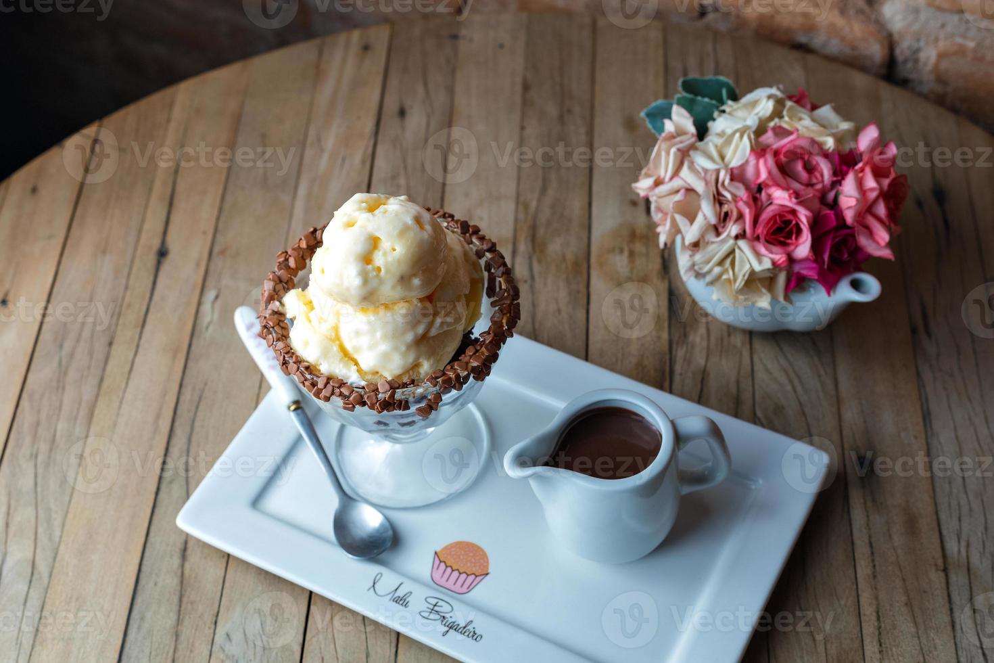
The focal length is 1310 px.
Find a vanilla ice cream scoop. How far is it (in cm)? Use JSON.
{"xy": [391, 319], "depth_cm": 51.3}
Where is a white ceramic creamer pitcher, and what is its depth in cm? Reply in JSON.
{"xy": [617, 500], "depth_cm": 51.9}
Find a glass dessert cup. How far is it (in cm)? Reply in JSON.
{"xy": [429, 408], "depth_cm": 52.5}
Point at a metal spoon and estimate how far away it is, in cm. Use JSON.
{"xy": [350, 511], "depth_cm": 57.2}
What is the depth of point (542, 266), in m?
0.665
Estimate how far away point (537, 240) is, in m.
0.675
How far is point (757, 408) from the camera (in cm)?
61.4
